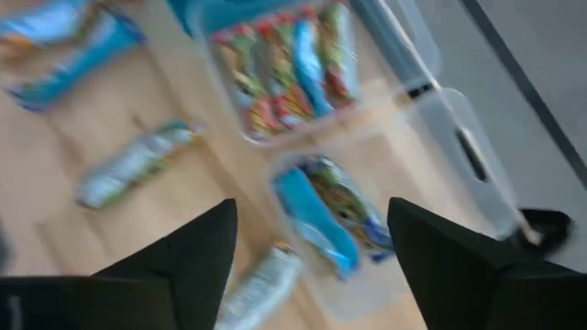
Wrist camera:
Prompt: distance camera the point at [107, 117]
Use cm.
Response: 29.8 centimeters.

Prompt: How far back from the lens is the point at [184, 126], in cm?
Response: 28.8 centimeters.

Prompt: Estimate the extra distance from the camera to the point at [499, 106] compared with the point at [247, 271]. Use cm.
Response: 102.4 centimeters.

Prompt: What's the camera depth reading for the point at [158, 65], in cm?
Response: 31.2 centimeters.

Prompt: Determine whether the point at [425, 190] or the point at [198, 277] is closer to the camera.
Response: The point at [198, 277].

Prompt: Measure the straight-line distance from the point at [107, 117] to the point at [425, 190]. Use cm.
Response: 34.4 centimeters.

